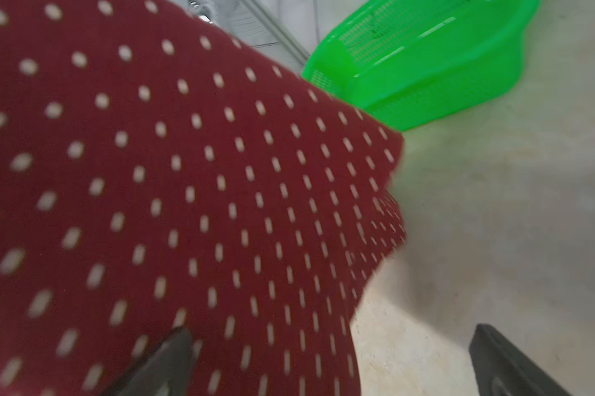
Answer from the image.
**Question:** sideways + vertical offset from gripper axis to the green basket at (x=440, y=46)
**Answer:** It's 15.5 cm to the right and 4.3 cm up in the gripper's frame.

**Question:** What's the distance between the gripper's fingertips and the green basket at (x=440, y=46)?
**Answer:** It measures 43.0 cm.

